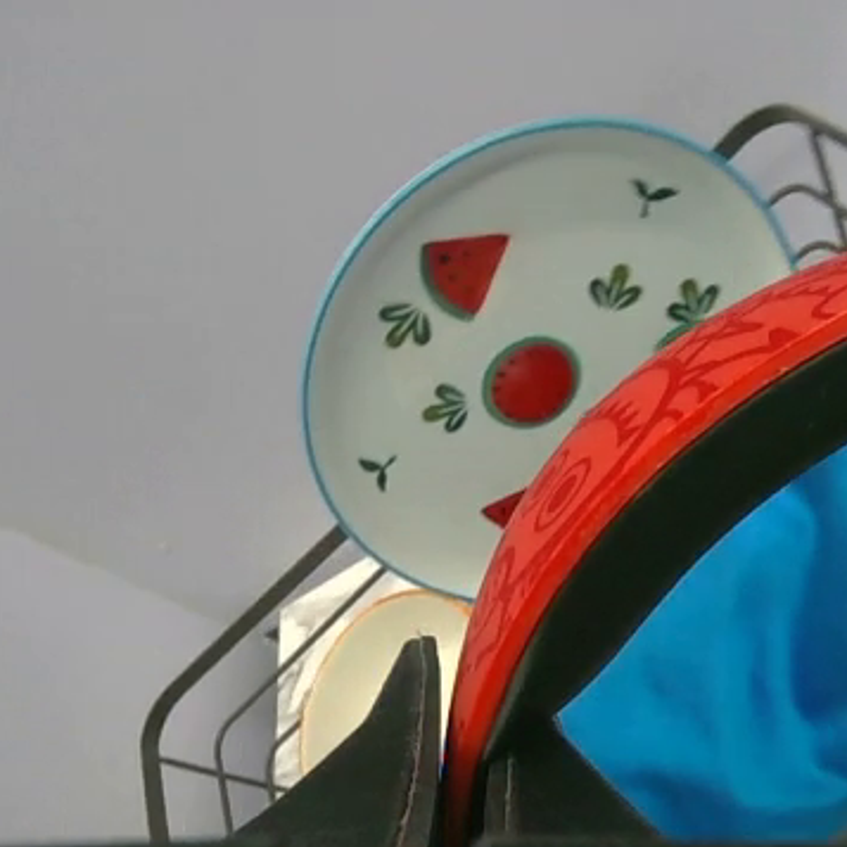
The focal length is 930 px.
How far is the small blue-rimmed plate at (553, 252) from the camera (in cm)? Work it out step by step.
True size ≈ 18.7 cm
Opposite edges: (331, 501), (684, 140)
Size in pixels = √((684 - 331)² + (501 - 140)²) = 505 px
Depth = focal length · true size / size in pixels = 930 · 18.7 / 505 = 34.4 cm
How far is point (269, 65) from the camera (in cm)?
35.2
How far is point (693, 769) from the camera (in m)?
0.288
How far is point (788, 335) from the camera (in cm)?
9.3
